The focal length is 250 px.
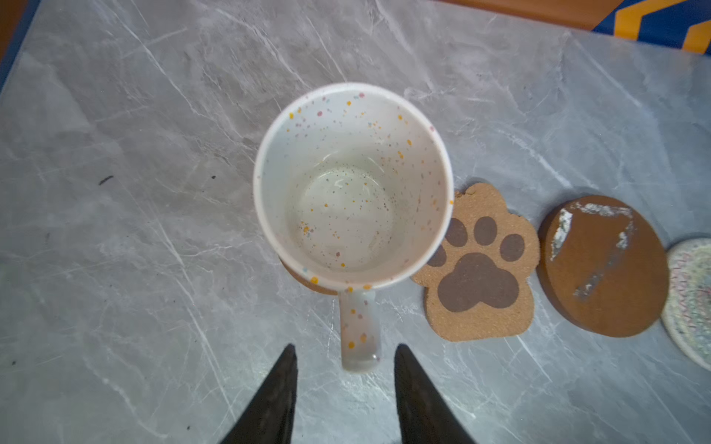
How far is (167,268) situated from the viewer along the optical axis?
0.201 meters

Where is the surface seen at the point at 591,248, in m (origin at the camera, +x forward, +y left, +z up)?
(0.209, -0.207, -0.024)

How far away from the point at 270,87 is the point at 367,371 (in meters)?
0.231

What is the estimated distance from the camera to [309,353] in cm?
19.6

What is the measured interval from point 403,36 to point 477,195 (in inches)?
6.53

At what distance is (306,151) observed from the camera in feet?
0.493

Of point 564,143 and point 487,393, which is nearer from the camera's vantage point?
point 487,393

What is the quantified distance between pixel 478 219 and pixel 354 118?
0.473 ft

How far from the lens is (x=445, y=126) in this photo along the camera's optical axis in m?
0.236

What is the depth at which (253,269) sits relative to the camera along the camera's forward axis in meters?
0.204

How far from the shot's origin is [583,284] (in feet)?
0.669

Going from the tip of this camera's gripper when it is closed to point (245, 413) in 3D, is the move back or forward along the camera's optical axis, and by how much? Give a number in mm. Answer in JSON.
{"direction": "back", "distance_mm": 30}

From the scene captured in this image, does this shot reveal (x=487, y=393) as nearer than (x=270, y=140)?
No

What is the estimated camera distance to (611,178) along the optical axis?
23.5 cm

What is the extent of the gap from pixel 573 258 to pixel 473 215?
8.7cm

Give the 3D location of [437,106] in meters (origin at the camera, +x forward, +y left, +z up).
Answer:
(0.239, -0.087, 0.100)

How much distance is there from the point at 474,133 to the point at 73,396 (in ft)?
1.251

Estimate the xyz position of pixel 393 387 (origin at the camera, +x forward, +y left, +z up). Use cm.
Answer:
(19.5, -3.7, -12.4)

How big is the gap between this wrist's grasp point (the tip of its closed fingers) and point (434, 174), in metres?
0.087

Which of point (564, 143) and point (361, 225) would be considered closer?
point (361, 225)

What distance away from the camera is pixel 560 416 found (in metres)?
0.197

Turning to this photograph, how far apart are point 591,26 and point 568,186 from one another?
0.199 meters

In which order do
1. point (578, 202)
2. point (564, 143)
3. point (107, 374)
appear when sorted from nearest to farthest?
1. point (107, 374)
2. point (578, 202)
3. point (564, 143)

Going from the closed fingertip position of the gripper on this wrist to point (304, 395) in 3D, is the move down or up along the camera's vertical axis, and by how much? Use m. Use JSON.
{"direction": "down", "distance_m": 0.076}

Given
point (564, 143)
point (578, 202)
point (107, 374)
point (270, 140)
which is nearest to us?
point (270, 140)

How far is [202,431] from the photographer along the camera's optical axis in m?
0.183

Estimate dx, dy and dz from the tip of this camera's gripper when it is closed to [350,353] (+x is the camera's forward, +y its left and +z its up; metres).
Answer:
(0.011, -0.002, -0.003)
